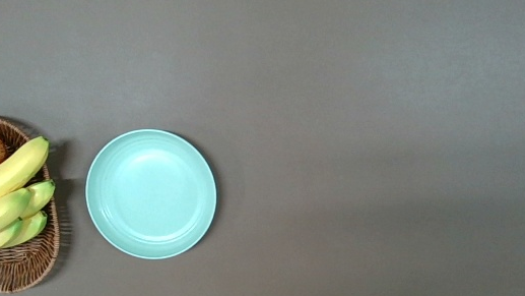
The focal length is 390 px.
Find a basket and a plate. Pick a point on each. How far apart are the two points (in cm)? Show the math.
Basket: pixel (4, 271), depth ≈ 63.6 cm
Plate: pixel (149, 186), depth ≈ 61.1 cm
Difference in the image plane ≈ 27.9 cm
Depth difference = 63.6 - 61.1 = 2.5 cm
Straight-line distance = sqrt(difference in the image plane^2 + depth difference^2) = sqrt(27.9^2 + 2.5^2) = 28.0 cm
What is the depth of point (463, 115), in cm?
57.7
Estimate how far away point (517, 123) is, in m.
0.577
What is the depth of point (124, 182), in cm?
61.1
